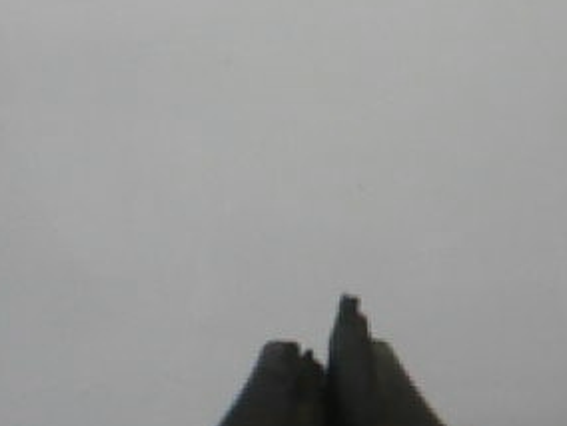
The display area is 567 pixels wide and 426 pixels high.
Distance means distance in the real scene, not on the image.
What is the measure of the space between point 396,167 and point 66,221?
0.122 m

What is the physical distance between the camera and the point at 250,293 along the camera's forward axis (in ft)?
1.210

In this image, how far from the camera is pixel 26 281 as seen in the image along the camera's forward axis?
365 mm

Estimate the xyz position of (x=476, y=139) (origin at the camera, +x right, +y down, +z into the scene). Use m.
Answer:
(0.072, -0.027, 0.360)

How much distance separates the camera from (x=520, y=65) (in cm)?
35.5

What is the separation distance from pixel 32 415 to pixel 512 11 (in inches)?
9.14

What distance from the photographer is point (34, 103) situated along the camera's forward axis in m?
0.352

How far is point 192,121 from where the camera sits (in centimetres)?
35.5

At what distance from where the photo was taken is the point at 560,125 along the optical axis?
0.360 m

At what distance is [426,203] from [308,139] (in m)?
0.051

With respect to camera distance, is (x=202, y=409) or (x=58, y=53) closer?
(x=58, y=53)

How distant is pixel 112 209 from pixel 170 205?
0.021 metres

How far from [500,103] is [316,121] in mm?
68

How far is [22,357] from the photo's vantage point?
1.216 feet

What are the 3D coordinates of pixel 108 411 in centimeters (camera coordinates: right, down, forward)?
(-6.6, 7.4, 37.6)

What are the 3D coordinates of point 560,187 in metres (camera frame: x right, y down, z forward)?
(0.104, -0.010, 0.365)

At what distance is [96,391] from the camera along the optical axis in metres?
0.374

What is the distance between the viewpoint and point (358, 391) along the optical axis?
0.107m

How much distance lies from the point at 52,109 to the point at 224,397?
0.125 meters
